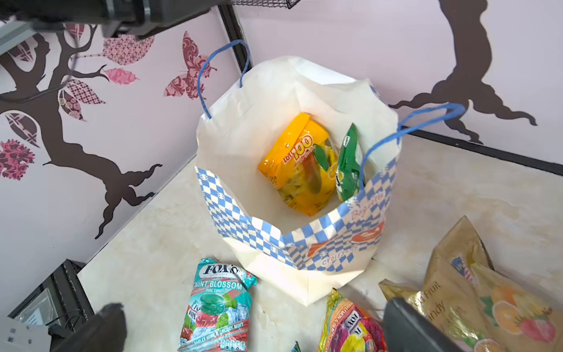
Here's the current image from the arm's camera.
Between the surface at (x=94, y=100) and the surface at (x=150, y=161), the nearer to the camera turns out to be the surface at (x=94, y=100).
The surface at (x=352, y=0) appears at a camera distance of 55.6 centimetres.
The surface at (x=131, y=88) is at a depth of 63.3 centimetres.
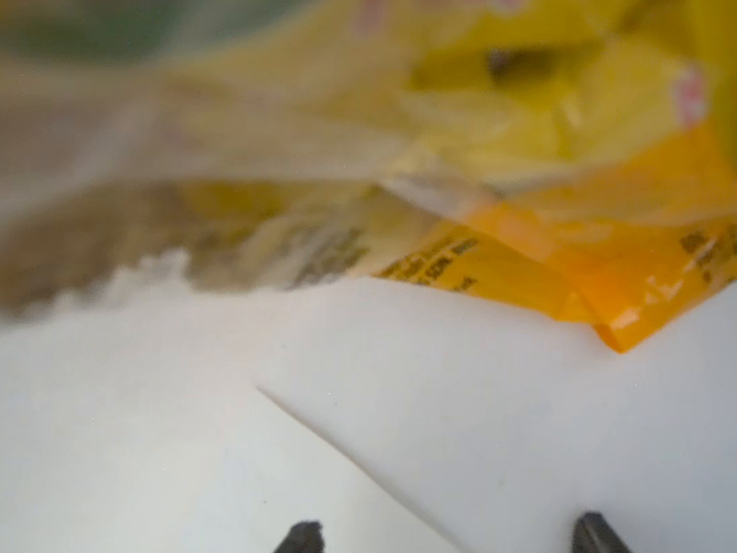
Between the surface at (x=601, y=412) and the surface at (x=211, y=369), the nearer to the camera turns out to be the surface at (x=601, y=412).
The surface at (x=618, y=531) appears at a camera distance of 8.7 centimetres.
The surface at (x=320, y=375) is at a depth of 11.6 centimetres.
